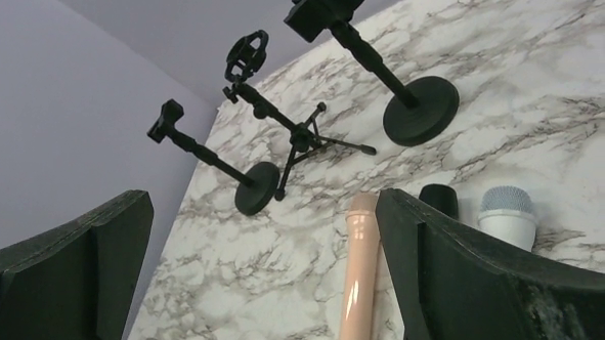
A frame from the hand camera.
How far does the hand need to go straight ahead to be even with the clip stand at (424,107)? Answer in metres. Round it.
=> roughly 0.30 metres
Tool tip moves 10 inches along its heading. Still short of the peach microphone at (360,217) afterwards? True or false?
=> false
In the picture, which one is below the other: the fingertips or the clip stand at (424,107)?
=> the fingertips
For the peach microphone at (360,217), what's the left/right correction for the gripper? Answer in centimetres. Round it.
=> 10 centimetres right
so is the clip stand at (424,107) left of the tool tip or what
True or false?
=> false
